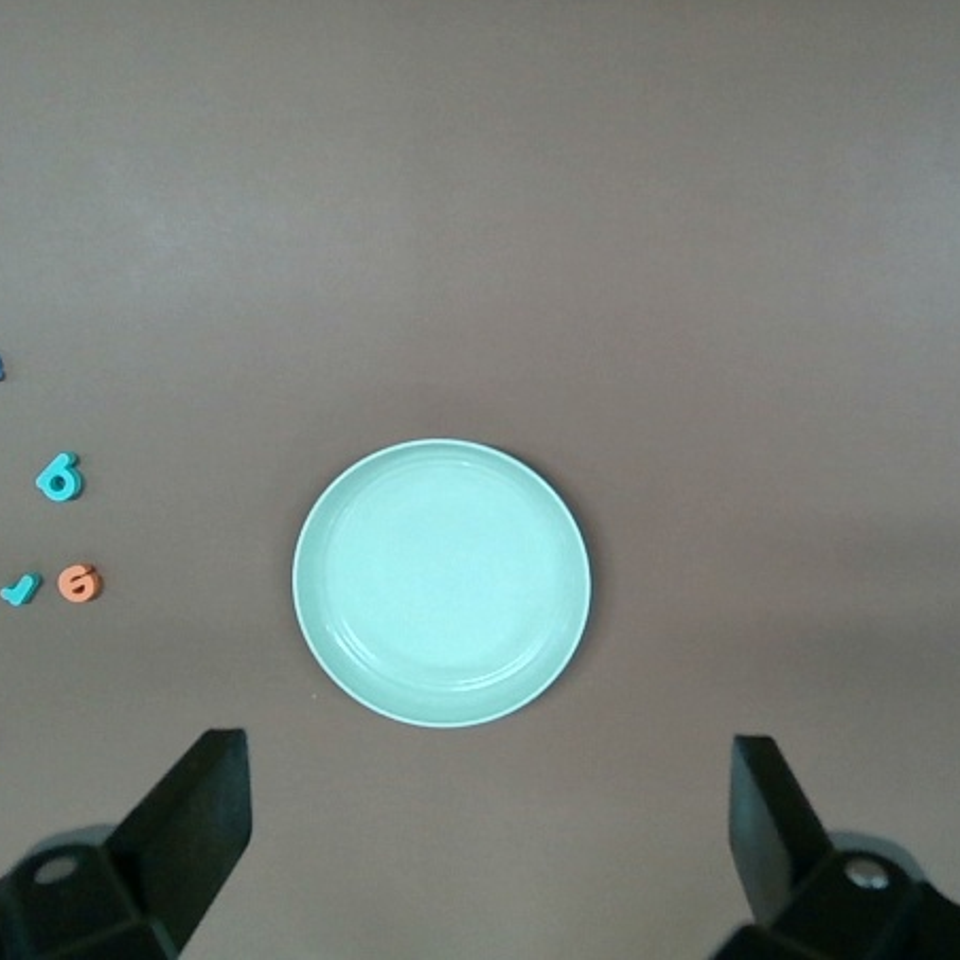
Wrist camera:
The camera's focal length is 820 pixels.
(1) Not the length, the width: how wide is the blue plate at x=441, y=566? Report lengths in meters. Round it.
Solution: around 0.20 meters
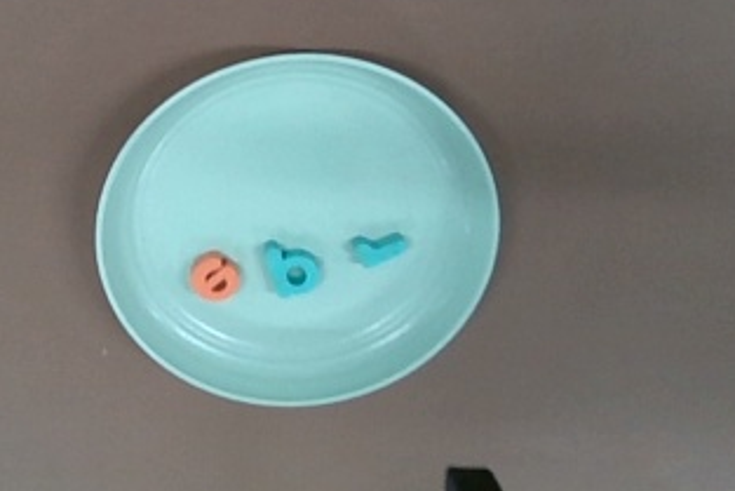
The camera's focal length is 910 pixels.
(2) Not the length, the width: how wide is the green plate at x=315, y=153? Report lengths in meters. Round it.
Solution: around 0.20 meters
